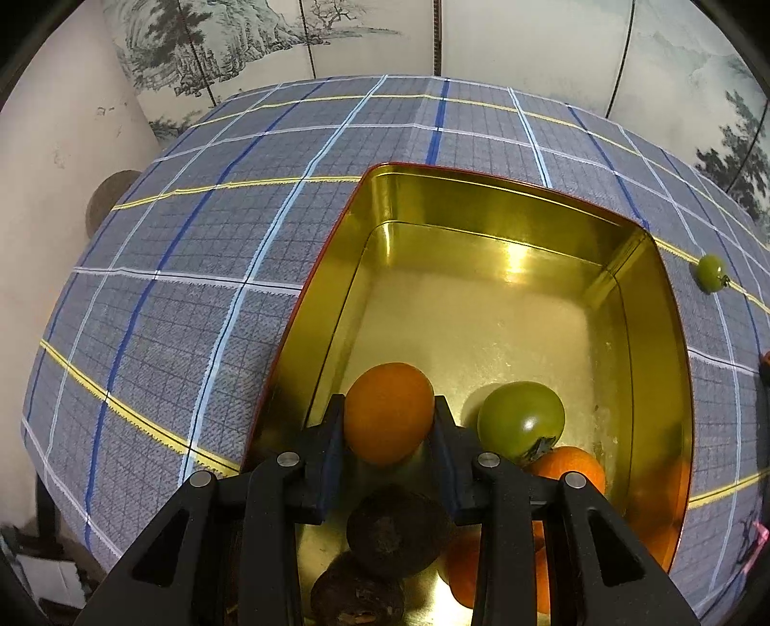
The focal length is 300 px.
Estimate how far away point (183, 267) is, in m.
0.191
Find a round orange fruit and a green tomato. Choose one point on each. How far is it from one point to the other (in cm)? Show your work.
Round orange fruit: at (390, 412), depth ≈ 10.0 cm
Green tomato: at (521, 422), depth ≈ 9.9 cm
Gap in the image plane ≈ 5.0 cm
Depth gap = 10.0 - 9.9 = 0.1 cm
Distance = sqrt(gap in the image plane^2 + depth gap^2) = sqrt(5.0^2 + 0.1^2) = 5.0 cm
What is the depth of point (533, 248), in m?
0.173
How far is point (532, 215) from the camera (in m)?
0.151
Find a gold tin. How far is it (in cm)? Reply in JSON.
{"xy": [486, 212], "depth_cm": 15.9}
